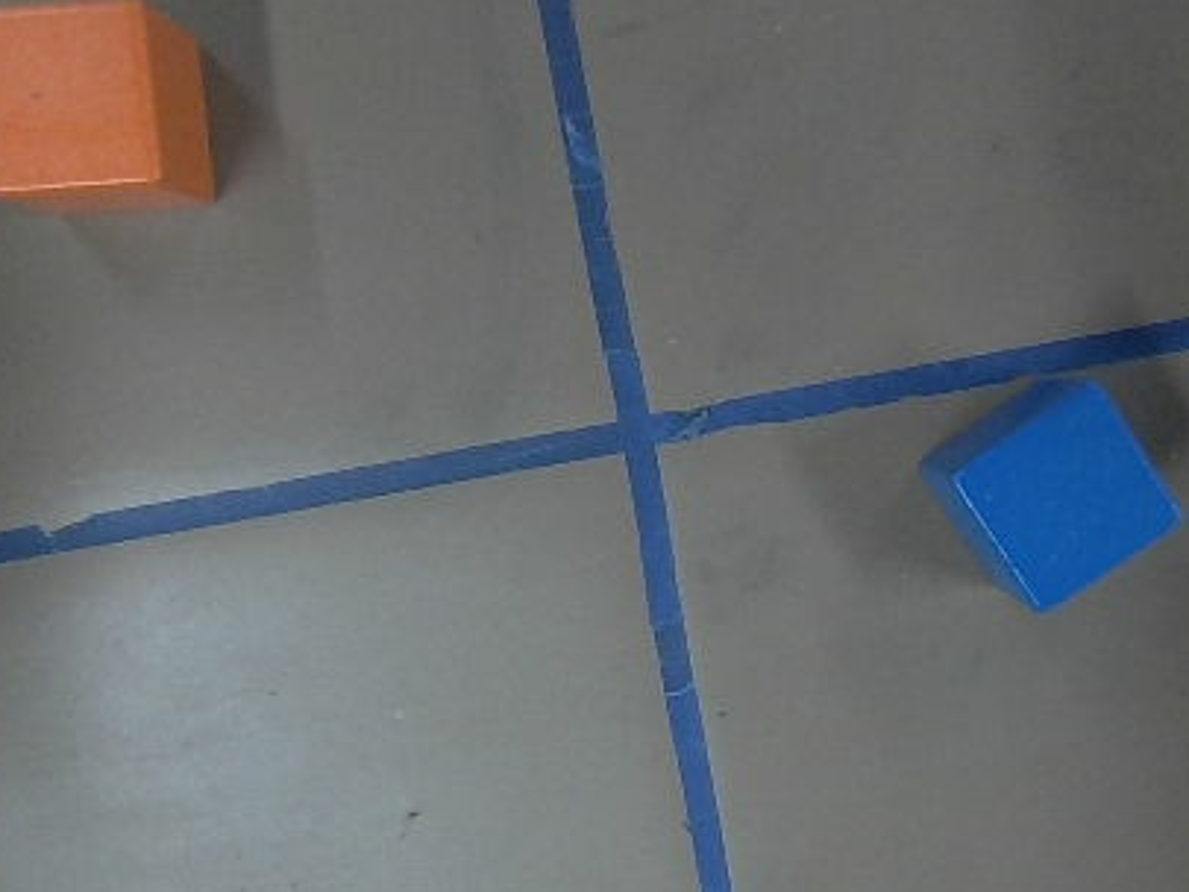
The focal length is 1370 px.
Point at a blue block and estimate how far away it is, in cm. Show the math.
Position in the image: (1052, 488)
Endpoints: (974, 544), (1135, 437)
Apparent span = √((1135 - 974)² + (544 - 437)²) = 193 px
Physical span ≈ 5.3 cm
Distance = focal length × physical span / apparent span = 1370 × 5.3 / 193 = 37.6 cm
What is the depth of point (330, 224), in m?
0.418
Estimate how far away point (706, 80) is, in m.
0.414
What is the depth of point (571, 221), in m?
0.419
